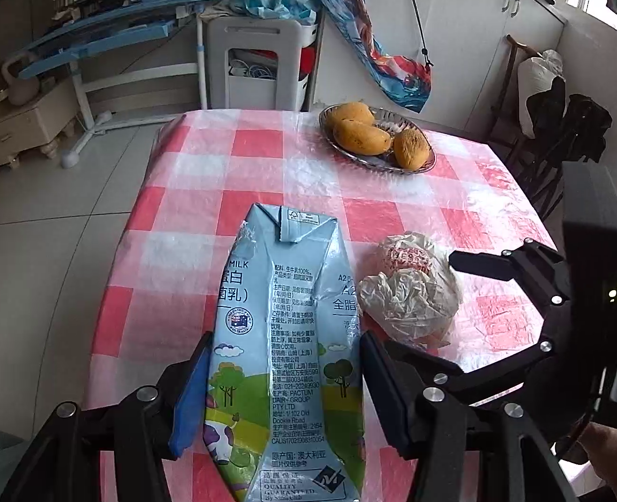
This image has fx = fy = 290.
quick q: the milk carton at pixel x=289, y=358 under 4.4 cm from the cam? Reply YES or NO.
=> NO
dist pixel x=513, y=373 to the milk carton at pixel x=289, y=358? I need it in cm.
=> ~10.7 cm
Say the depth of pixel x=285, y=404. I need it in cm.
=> ~9.4 cm
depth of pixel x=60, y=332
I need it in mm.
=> ~522 mm
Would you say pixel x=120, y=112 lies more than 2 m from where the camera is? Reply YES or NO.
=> NO
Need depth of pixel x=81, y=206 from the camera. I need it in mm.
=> ~772 mm
